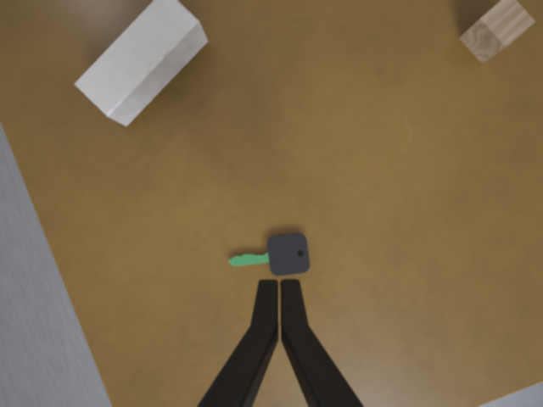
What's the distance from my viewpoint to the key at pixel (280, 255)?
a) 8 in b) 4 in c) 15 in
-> a
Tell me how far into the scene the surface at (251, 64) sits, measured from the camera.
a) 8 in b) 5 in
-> a
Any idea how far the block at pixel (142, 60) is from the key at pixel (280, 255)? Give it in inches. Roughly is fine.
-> 5 in.
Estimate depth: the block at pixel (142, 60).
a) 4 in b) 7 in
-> b
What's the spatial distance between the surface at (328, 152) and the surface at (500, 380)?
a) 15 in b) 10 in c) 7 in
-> c
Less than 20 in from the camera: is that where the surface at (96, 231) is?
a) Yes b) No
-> a
